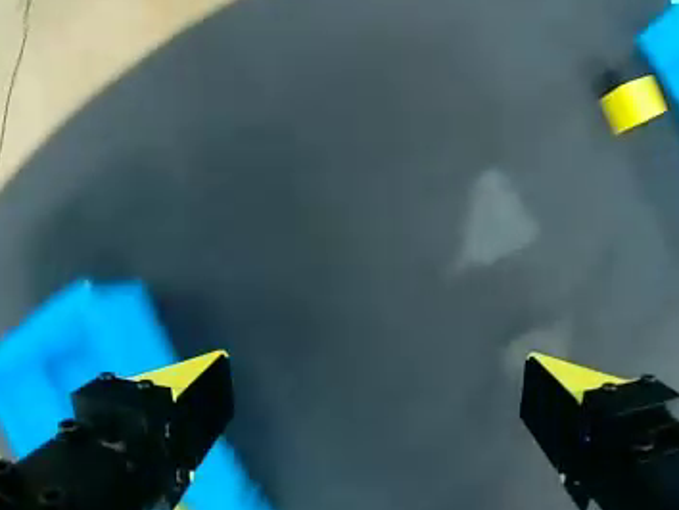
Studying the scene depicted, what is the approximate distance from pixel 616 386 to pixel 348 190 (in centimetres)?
21.5

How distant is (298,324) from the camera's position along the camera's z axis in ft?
0.89

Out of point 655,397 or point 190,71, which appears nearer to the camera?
point 655,397

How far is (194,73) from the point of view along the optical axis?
0.910 ft

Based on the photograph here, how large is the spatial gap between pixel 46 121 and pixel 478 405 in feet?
4.81

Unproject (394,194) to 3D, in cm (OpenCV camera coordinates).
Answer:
(3.6, -4.0, 26.4)

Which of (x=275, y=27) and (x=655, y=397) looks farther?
(x=275, y=27)

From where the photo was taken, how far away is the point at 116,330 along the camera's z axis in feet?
0.74

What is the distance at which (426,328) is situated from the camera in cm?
26.2

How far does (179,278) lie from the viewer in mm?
279

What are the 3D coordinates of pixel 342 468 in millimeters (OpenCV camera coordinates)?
(-1, 157, 267)

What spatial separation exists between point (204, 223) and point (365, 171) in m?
0.12

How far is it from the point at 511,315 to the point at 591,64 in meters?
0.21

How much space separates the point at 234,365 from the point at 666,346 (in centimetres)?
33.6

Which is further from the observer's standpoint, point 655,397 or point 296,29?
point 296,29

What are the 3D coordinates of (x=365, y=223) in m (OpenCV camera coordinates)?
(0.017, -0.021, 0.266)

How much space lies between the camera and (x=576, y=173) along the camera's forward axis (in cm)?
25.0

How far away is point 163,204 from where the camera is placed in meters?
0.28

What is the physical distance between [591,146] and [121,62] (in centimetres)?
128.5

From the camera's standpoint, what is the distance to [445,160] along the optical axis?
26.0 cm

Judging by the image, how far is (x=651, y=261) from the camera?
0.24m

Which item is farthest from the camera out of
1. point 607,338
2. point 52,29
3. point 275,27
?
point 52,29

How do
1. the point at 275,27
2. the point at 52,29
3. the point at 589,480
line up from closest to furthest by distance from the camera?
1. the point at 589,480
2. the point at 275,27
3. the point at 52,29
